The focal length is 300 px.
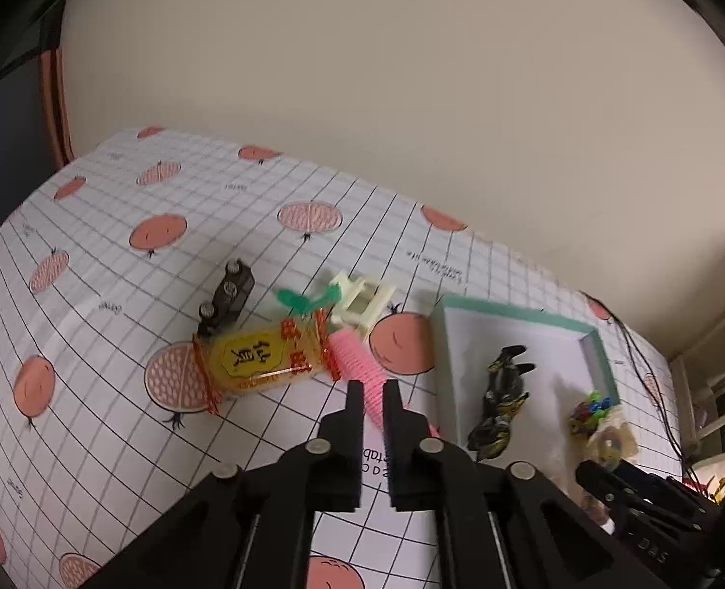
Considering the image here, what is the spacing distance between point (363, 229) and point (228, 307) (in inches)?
7.19

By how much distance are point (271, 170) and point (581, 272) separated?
1.699 feet

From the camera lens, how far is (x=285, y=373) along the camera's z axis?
18.7cm

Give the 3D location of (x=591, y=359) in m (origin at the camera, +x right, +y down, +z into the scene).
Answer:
(0.281, 0.075, 0.281)

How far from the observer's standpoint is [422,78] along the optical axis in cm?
31.4

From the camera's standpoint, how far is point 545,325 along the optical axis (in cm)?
28.5

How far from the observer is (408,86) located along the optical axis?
1.077ft

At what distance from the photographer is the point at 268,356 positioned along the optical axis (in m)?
0.19

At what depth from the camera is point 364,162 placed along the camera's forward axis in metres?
0.41

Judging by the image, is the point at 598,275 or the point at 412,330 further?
the point at 598,275

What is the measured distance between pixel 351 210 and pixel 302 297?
0.533 feet

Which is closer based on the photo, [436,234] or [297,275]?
[297,275]

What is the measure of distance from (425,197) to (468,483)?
0.41 meters

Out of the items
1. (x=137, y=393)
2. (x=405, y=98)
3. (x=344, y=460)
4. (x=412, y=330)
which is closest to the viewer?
(x=344, y=460)

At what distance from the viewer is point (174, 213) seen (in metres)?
0.29

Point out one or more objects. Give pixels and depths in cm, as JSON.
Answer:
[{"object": "yellow snack packet", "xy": [254, 358], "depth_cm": 18.3}, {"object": "black toy car", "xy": [224, 295], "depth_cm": 20.7}, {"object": "tray", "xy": [516, 314], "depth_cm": 27.4}, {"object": "pink hair roller", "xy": [351, 358], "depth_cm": 20.3}]

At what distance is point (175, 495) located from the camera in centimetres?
13.4

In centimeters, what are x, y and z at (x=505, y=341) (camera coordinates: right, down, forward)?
(14.3, 4.6, 27.1)
